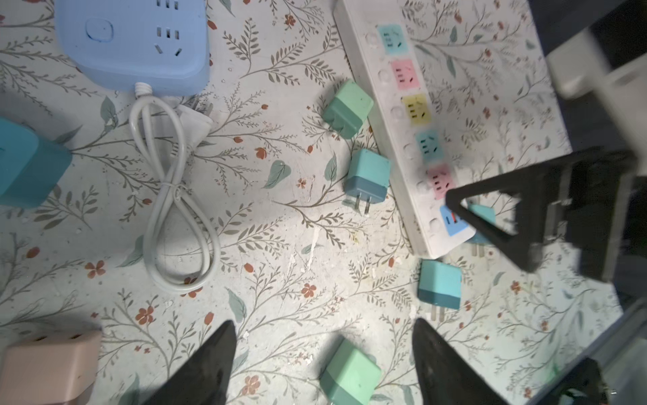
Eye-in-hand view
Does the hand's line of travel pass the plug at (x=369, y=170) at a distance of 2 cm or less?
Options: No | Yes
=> No
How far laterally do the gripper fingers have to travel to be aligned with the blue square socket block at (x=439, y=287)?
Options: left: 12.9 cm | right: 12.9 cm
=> right: 12.9 cm
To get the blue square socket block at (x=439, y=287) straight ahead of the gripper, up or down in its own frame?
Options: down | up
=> down
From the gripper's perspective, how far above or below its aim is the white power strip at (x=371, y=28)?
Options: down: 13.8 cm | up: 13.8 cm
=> up: 13.8 cm
